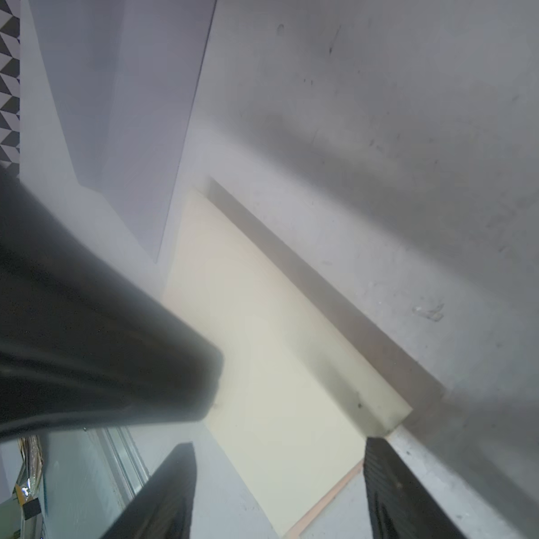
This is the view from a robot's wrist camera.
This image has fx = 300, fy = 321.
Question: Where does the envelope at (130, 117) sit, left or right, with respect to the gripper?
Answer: left

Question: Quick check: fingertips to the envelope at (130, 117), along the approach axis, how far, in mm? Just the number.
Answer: 165

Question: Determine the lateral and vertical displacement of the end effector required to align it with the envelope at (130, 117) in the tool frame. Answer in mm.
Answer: left by 84, up by 85

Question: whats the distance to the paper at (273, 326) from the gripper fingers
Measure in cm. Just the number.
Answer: 5.0

